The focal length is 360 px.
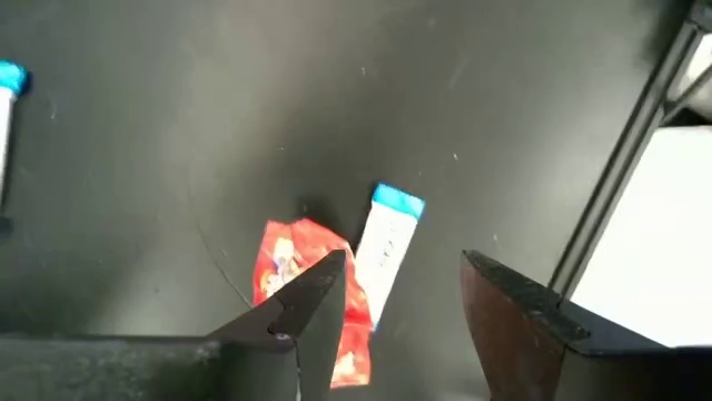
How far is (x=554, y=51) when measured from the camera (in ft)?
0.767

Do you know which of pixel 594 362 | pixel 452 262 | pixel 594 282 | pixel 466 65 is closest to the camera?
pixel 594 362

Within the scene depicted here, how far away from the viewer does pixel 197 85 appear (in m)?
0.198

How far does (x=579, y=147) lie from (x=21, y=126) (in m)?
0.337

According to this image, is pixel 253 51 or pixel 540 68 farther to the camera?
pixel 540 68

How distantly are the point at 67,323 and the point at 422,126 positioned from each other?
242 mm

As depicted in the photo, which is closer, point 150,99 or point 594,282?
point 150,99

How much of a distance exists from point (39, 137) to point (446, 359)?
11.32 inches

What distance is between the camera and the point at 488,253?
0.254 meters

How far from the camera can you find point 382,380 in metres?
0.257

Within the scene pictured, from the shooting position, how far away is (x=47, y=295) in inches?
8.01

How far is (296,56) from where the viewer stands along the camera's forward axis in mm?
205

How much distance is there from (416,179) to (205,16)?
0.153m

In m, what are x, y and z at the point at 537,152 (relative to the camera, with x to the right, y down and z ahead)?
(0.122, -0.036, 0.246)

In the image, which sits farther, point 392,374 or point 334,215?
point 392,374

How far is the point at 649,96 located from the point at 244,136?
27.9cm

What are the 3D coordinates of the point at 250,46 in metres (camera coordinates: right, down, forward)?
(-0.060, -0.088, 0.199)

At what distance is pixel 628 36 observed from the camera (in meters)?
0.242

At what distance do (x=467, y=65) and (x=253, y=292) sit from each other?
0.196 m

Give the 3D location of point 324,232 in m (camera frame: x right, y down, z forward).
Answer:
(-0.020, 0.016, 0.205)

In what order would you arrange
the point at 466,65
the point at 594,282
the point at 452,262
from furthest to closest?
1. the point at 594,282
2. the point at 452,262
3. the point at 466,65

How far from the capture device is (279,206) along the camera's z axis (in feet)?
0.719

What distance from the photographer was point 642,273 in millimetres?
287
